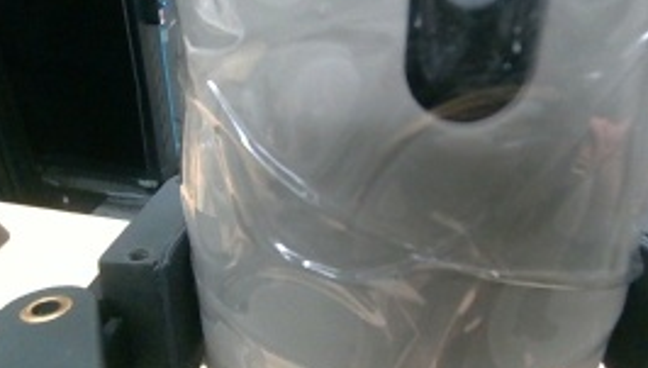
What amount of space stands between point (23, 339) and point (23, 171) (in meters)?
1.515

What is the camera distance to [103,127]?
1343 millimetres

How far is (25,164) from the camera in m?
1.384

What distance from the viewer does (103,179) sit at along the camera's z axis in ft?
4.703

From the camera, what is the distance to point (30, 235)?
1.211 feet

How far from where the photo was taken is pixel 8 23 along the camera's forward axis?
48.10 inches

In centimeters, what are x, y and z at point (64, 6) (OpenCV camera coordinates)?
(-57.3, -39.5, 117.7)

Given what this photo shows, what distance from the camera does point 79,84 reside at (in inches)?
50.58

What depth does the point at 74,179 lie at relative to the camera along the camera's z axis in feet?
4.754

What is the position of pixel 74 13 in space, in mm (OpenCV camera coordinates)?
(-554, -380, 1182)

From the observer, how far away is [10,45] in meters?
1.254

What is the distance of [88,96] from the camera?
1.298 metres

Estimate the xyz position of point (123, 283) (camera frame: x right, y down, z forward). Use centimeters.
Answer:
(-2.6, 1.3, 7.0)
